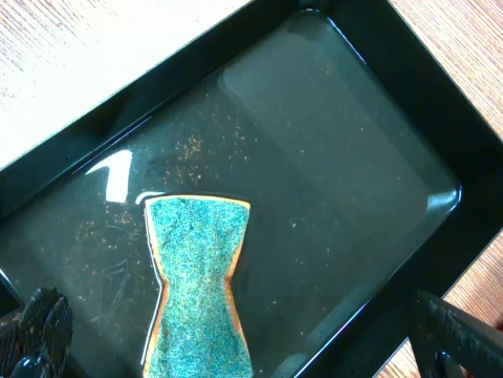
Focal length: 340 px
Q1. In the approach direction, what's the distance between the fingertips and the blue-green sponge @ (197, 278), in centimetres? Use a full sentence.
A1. The approach-axis offset between the TCP and the blue-green sponge @ (197, 278) is 5.3 cm.

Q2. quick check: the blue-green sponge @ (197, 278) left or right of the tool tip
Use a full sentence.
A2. The blue-green sponge @ (197, 278) lies to the gripper's left.

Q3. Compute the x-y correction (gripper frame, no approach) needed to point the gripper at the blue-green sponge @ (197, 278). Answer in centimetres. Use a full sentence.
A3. To line the gripper up with the blue-green sponge @ (197, 278) in its own frame, it should move 1.9 cm left and 3.4 cm down.

